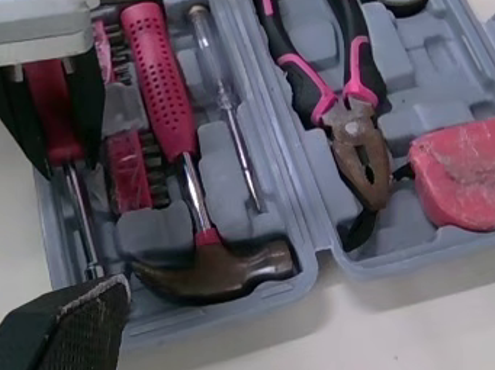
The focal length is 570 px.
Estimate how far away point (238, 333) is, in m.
0.267
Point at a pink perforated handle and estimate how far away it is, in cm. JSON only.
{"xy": [164, 93], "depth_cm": 30.2}
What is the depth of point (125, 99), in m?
0.303
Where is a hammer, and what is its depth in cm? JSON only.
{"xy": [222, 274], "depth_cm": 26.4}
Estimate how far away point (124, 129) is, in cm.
29.5
